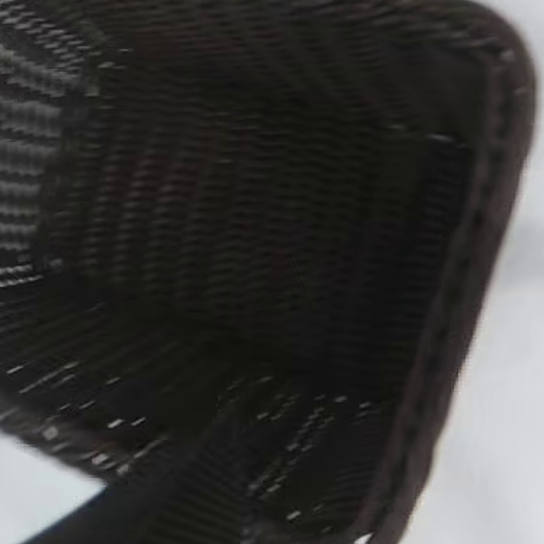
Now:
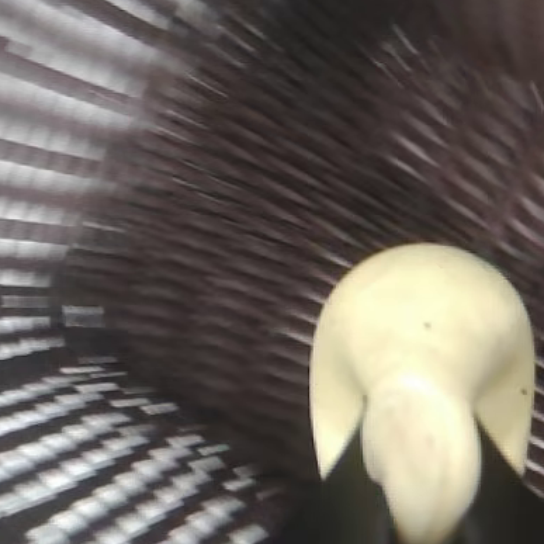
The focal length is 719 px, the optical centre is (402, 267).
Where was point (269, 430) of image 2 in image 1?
[149, 300]
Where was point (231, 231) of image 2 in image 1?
[115, 202]
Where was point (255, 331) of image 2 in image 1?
[135, 251]
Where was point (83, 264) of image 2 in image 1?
[43, 237]
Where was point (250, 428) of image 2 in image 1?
[140, 300]
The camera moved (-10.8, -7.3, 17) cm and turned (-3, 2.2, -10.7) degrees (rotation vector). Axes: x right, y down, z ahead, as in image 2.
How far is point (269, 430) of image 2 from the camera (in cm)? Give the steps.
Same point in image 1: (149, 300)
Lens distortion: small
Corrected for the turn = (149, 300) rotated by (3, -2.2, 10.7) degrees = (119, 212)
Parallax in y = 212 - 430 = -218 px
Pixels from centre = 212 - 267 = -55 px
Depth = (focal length × move down - pixels from centre × move ahead) / parallax = (719 × (-7.3) - (-55) × 17) / (-218) = (-5248.7 - (-935)) / (-218) = -4313.7 / (-218) = 19.8 cm
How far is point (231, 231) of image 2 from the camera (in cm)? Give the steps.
Same point in image 1: (115, 202)
Lens distortion: small
Corrected for the turn = (115, 202) rotated by (3, -2.2, 10.7) degrees = (101, 106)
Parallax in x = 101 - 231 = -130 px
Pixels from centre = 101 - 402 = -301 px
Depth = (focal length × move right - pixels from centre × move ahead) / parallax = (719 × (-10.8) - (-301) × 17) / (-130) = (-7765.2 - (-5117)) / (-130) = -2648.2 / (-130) = 20.4 cm
